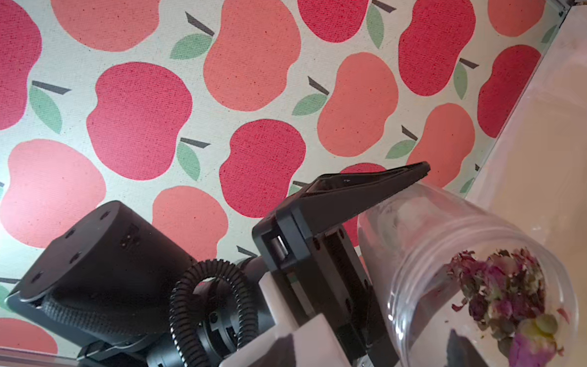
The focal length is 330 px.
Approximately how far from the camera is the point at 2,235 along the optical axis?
676mm

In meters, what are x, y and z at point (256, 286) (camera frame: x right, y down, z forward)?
(-0.016, 0.048, 0.180)

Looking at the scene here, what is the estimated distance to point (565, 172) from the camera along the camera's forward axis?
0.186 metres

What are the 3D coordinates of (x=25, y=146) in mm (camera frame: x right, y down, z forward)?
(-399, -56, 618)

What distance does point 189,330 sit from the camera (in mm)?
180

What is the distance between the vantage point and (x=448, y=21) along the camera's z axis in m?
0.547

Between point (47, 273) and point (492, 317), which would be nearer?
point (492, 317)

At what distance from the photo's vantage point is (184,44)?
561mm

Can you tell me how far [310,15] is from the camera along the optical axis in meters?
0.544

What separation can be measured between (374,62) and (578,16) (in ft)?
1.195

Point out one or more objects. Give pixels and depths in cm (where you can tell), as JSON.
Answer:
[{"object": "dried flower tea", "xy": [504, 292], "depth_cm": 11.2}, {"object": "held jar", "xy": [430, 252]}]

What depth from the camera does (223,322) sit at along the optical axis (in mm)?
184

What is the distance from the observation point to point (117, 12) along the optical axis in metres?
0.544

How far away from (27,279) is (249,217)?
0.511 m

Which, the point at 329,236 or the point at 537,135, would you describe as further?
the point at 537,135

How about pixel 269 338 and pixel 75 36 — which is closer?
pixel 269 338

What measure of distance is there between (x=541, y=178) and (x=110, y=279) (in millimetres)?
249

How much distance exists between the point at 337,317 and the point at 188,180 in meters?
0.538
